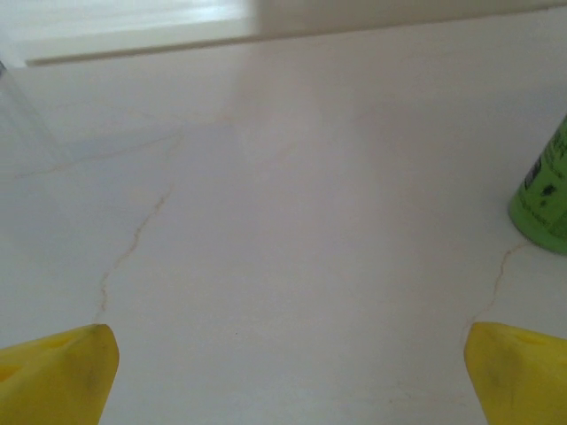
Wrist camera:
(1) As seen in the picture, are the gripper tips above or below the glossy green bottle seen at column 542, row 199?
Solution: Below
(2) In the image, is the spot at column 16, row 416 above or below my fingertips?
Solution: Below
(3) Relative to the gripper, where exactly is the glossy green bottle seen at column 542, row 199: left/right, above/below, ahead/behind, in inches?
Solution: Right 5.0 in, up 0.1 in, forward 3.5 in
